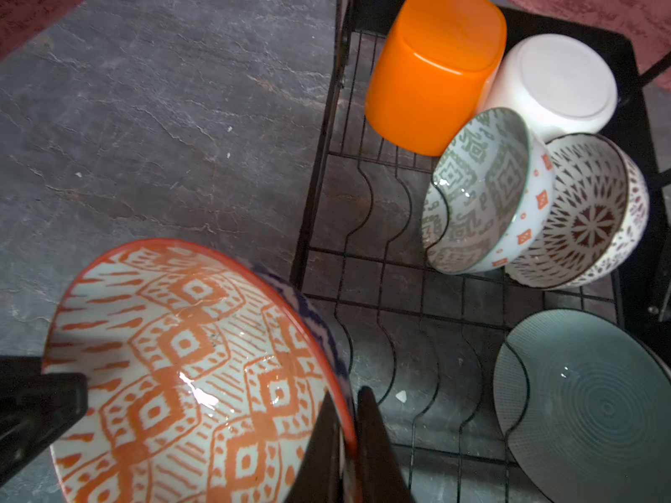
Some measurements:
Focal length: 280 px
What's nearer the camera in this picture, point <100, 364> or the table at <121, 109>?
point <100, 364>

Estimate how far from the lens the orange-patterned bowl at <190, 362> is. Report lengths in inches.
5

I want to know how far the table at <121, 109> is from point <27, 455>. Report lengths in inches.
12

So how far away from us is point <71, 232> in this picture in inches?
10

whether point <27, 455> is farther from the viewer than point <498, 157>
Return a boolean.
False

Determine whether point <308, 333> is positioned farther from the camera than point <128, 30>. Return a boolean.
False

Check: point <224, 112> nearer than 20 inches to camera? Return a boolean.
True

